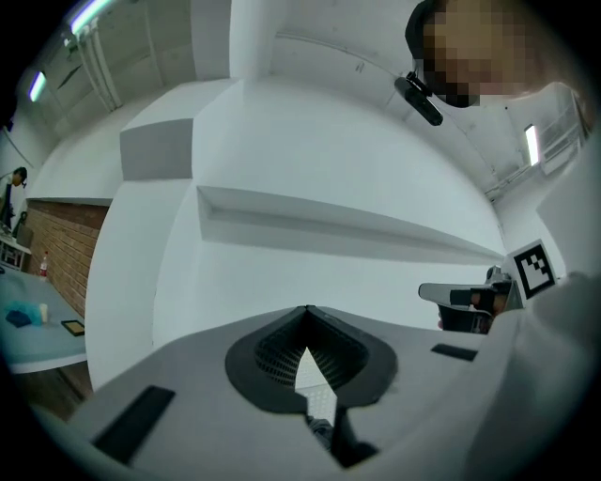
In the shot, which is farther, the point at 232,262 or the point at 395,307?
the point at 395,307

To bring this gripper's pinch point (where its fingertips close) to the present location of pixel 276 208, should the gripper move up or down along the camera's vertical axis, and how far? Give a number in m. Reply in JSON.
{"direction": "up", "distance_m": 0.177}

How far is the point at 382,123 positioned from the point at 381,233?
109.9 cm

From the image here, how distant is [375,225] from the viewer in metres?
0.644

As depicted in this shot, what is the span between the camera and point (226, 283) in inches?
18.82

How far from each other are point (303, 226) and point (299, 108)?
2.638 ft

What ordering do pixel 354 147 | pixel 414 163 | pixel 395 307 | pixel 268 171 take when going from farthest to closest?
1. pixel 414 163
2. pixel 354 147
3. pixel 395 307
4. pixel 268 171

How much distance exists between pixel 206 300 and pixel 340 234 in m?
0.621

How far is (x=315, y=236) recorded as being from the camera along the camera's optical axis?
0.618 m

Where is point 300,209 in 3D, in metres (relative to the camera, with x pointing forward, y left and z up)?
(0.546, 0.010, 0.119)

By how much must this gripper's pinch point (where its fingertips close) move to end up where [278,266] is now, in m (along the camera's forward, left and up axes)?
(0.432, 0.102, -0.052)

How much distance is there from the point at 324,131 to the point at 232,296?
921 mm

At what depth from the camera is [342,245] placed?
0.631m

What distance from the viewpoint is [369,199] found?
21.86 inches

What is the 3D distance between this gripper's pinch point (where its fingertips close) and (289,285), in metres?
0.438

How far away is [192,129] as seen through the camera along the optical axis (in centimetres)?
31.0

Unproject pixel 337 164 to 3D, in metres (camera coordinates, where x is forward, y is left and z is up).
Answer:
(0.586, -0.157, 0.336)

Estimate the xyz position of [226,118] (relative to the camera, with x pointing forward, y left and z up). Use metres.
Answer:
(0.489, 0.349, 0.555)

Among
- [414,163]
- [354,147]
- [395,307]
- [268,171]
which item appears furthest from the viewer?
[414,163]

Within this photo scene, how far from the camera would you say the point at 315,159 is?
0.568m

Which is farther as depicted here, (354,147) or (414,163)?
(414,163)

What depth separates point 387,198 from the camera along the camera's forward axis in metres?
0.589

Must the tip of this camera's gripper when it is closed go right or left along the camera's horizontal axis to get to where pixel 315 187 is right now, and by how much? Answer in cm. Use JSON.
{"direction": "right", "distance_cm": 4.2}

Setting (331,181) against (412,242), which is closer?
(331,181)

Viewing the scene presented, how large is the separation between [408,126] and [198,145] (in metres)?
2.147

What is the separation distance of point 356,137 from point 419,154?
2.464ft

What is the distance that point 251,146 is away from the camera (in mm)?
519
